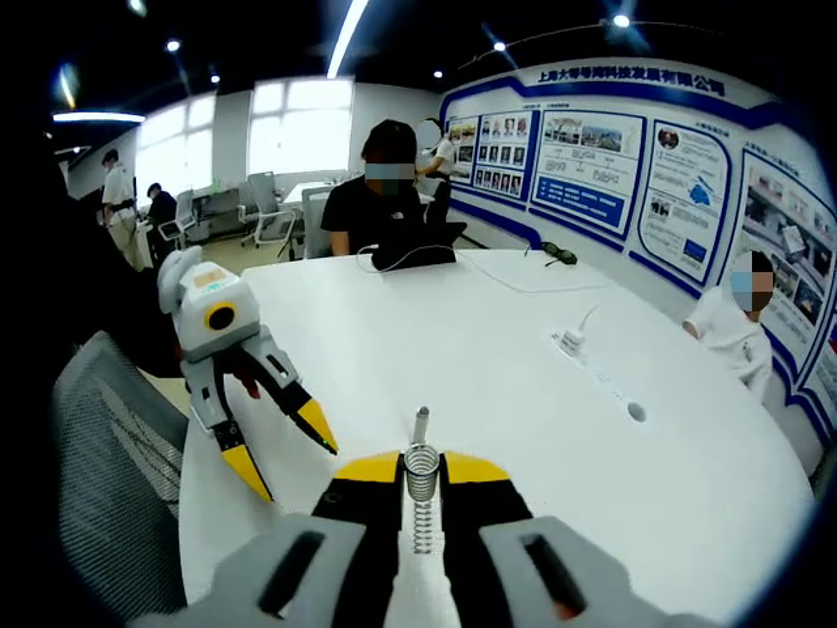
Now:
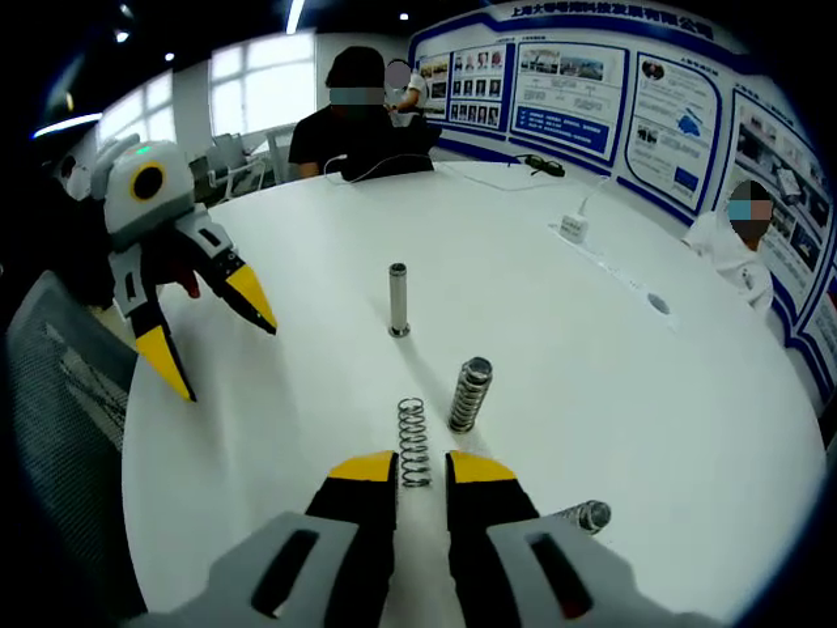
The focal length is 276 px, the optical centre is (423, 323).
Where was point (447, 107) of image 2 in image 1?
[473, 172]
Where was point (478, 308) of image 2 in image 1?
[479, 427]
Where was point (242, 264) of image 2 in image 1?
[309, 398]
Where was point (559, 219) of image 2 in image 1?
[561, 331]
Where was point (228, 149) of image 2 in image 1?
[260, 188]
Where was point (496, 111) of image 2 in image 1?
[518, 180]
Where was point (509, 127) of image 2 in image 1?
[530, 197]
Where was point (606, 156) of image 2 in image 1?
[620, 230]
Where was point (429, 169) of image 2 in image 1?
[452, 261]
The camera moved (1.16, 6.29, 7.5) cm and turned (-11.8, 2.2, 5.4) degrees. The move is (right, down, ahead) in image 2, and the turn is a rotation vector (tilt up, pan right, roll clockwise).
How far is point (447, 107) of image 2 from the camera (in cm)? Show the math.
Match in image 1: (473, 172)
Lens distortion: too large to triangulate
Depth by eye ~ 282.3 cm
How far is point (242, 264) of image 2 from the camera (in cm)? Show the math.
Match in image 1: (309, 398)
Lens distortion: too large to triangulate
Depth by eye ~ 14.7 cm
